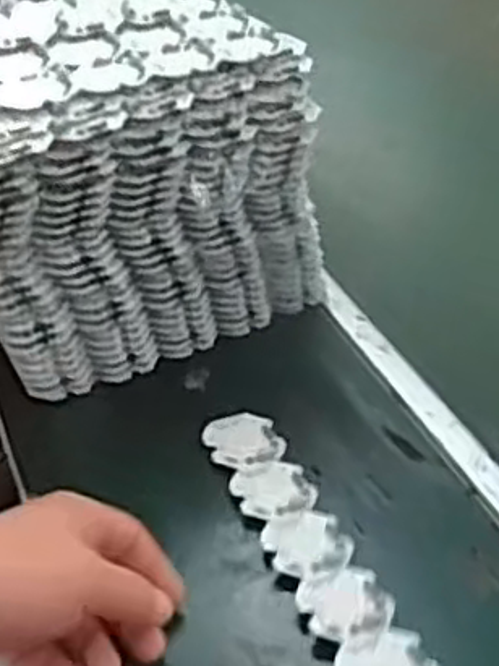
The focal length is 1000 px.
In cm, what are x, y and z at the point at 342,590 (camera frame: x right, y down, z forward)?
(5.4, 14.2, 58.2)

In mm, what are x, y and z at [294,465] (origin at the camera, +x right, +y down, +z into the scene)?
(30, 84, 667)

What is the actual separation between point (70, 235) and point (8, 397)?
132mm

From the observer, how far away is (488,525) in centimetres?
62.1

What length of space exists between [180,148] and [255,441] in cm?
19.9

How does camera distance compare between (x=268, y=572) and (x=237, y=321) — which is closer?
(x=268, y=572)

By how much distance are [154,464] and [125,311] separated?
109mm

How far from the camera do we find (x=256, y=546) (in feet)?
2.016

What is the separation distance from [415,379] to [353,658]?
9.19 inches

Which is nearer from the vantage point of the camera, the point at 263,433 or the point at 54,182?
the point at 54,182

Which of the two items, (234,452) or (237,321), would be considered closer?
(234,452)

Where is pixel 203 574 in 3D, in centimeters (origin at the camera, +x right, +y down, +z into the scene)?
(-2.4, 13.6, 60.7)

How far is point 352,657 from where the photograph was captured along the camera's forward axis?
547 millimetres

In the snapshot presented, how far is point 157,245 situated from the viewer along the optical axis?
0.692m

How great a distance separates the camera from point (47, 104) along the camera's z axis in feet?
2.002

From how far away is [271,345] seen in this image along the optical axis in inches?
30.24

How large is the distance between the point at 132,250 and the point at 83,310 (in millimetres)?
52

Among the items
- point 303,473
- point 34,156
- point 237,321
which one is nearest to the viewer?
point 34,156

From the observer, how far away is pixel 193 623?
588mm

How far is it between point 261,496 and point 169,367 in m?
0.152

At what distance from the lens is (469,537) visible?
2.030ft

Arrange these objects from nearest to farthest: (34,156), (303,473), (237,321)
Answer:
(34,156), (303,473), (237,321)

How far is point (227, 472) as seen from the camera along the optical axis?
661 mm
